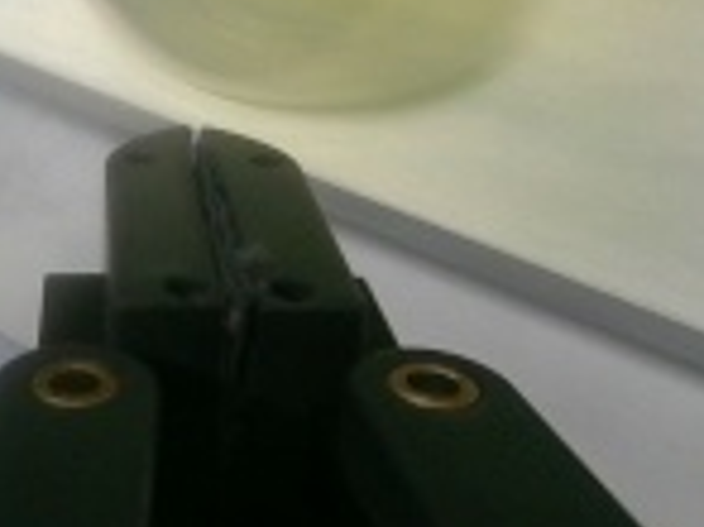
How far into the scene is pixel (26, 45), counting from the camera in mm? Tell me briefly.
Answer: From where the picture was taken, pixel (26, 45) is about 160 mm away.
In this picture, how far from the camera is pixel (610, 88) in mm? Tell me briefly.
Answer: The estimated depth of pixel (610, 88) from the camera is 152 mm.
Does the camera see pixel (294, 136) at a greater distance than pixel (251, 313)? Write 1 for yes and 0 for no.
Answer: 1
